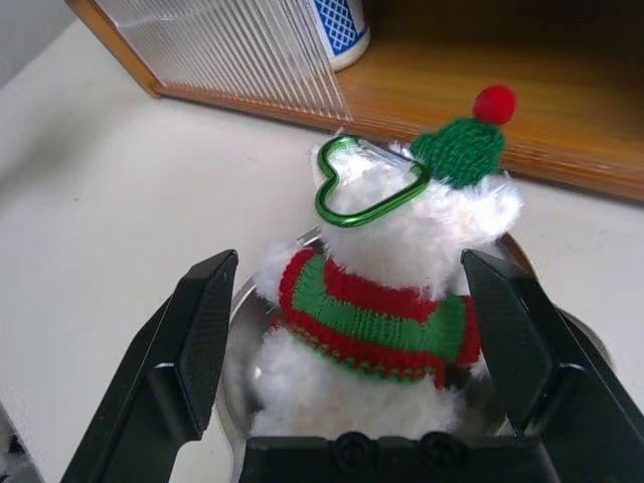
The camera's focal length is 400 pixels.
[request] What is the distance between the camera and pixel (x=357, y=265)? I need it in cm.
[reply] 14.8
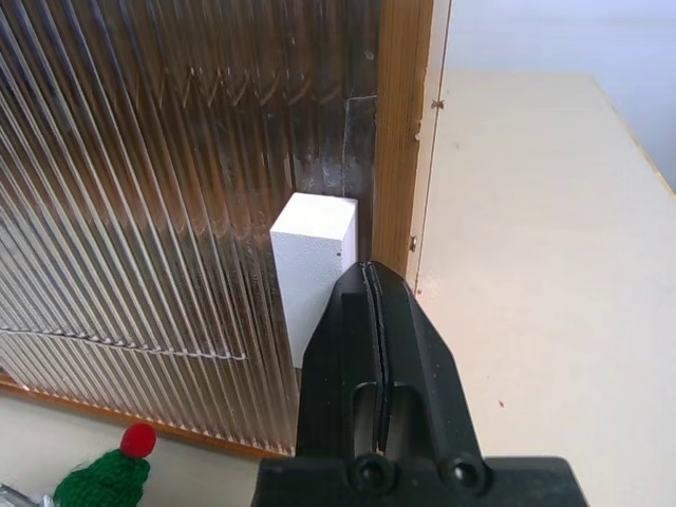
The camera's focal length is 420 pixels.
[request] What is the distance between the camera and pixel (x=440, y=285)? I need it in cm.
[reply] 29.2
